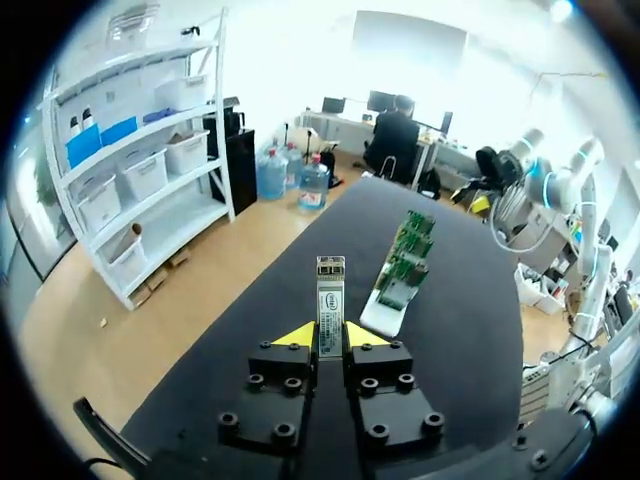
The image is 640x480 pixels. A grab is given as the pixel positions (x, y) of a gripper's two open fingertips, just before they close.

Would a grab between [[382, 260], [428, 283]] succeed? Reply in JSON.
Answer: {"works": true}

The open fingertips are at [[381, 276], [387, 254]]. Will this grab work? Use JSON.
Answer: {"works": false, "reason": "slips"}

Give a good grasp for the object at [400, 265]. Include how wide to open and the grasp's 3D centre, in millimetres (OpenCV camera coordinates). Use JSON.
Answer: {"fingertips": [[383, 261], [426, 286]], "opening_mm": 82, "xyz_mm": [119, 46, 315]}

